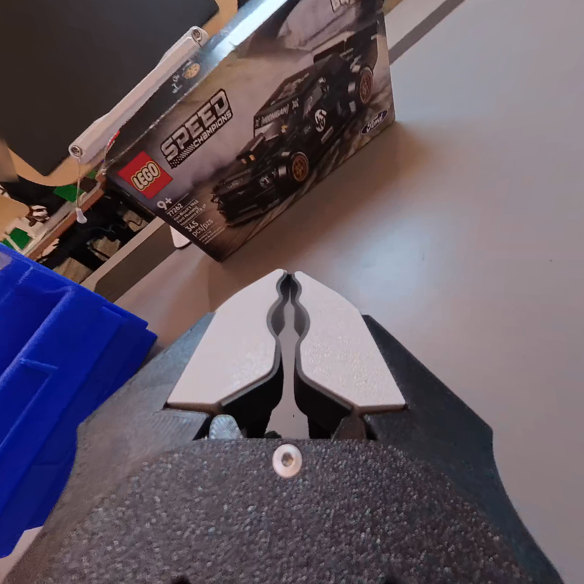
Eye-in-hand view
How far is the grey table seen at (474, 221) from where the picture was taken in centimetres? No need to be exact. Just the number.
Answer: 17
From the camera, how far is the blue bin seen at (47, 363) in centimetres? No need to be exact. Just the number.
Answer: 19
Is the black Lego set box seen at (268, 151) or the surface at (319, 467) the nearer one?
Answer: surface at (319, 467)
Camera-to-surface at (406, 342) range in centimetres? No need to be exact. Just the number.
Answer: 15
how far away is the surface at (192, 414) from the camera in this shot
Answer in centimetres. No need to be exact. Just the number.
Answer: 6
